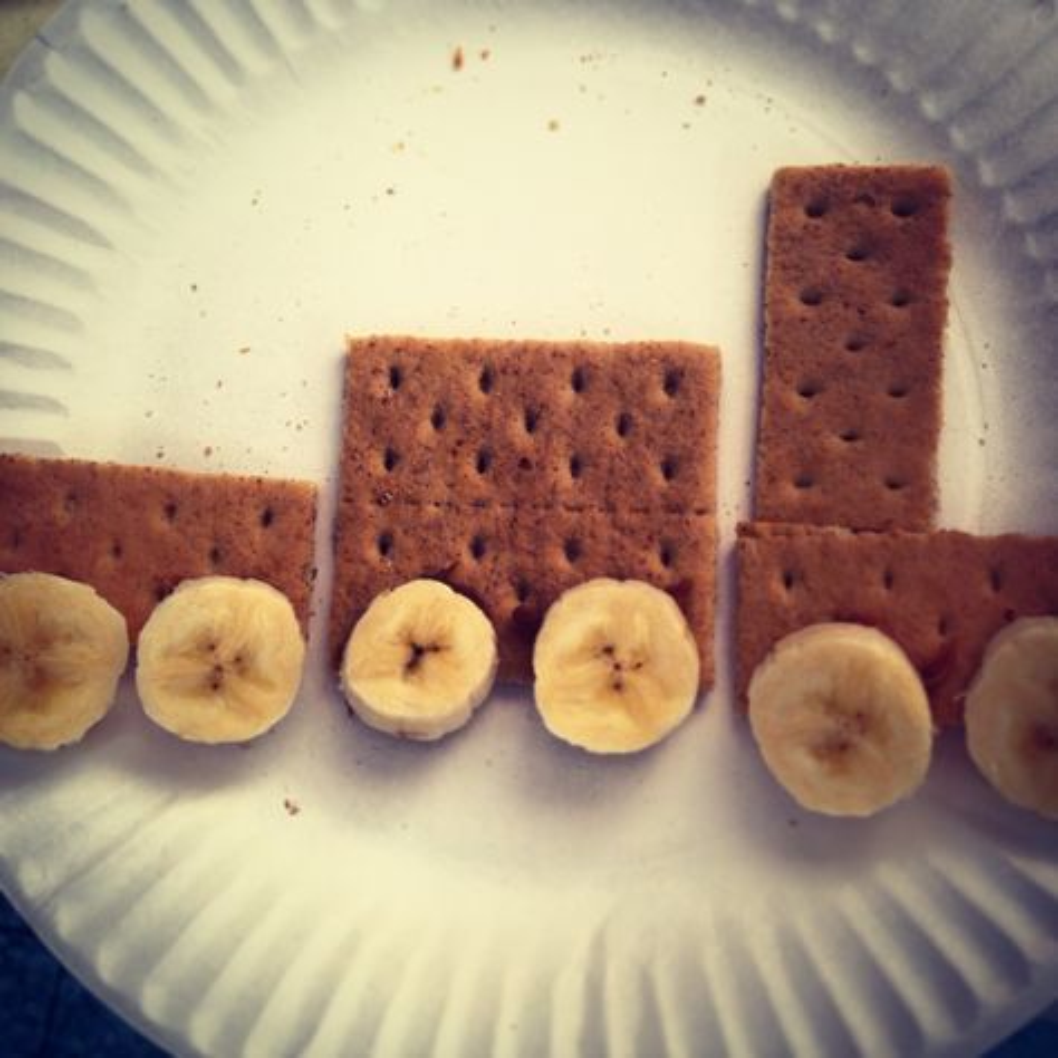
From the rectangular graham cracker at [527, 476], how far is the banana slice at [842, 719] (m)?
0.067 metres

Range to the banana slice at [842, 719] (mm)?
246 millimetres

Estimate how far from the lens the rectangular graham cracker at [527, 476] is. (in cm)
26.5 centimetres

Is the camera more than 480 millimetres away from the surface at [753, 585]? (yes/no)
No

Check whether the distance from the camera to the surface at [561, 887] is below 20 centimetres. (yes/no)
No

